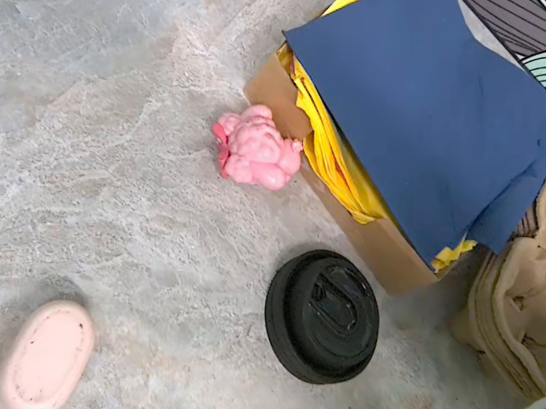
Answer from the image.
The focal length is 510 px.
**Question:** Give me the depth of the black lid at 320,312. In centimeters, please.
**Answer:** 35.6 cm

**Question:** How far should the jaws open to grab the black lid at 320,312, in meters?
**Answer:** 0.086 m

